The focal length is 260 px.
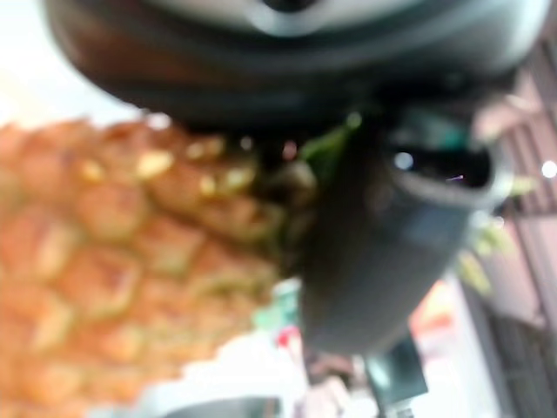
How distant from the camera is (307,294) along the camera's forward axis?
78 millimetres

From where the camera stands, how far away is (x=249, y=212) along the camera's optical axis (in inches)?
2.97

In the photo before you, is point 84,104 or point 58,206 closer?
point 58,206

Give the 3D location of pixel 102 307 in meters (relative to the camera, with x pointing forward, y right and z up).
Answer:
(0.066, -0.047, -0.022)

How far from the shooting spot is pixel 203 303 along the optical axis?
0.076 m

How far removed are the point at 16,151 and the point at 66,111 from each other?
0.187 m

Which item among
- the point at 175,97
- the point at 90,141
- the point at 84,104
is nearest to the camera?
the point at 175,97

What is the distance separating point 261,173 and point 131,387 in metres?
0.078

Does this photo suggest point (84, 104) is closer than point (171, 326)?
No

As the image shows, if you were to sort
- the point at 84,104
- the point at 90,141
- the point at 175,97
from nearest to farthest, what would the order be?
1. the point at 175,97
2. the point at 90,141
3. the point at 84,104

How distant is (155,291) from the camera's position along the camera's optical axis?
0.070m

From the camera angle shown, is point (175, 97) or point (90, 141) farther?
point (90, 141)

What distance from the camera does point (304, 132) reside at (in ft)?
0.229

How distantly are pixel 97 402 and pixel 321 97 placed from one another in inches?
4.27

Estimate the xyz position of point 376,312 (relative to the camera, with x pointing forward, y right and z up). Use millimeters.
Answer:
(69, 23, -25)

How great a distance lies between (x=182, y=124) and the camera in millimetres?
71

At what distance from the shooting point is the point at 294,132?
71 millimetres

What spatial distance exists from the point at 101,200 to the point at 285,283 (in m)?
0.058

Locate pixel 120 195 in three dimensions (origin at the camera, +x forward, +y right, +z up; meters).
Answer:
(0.070, -0.045, 0.006)

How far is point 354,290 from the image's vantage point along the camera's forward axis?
2.58 inches

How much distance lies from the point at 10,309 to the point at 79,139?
0.048 m

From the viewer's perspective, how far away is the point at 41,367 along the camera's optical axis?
0.221 ft

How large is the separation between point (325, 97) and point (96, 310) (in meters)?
0.075
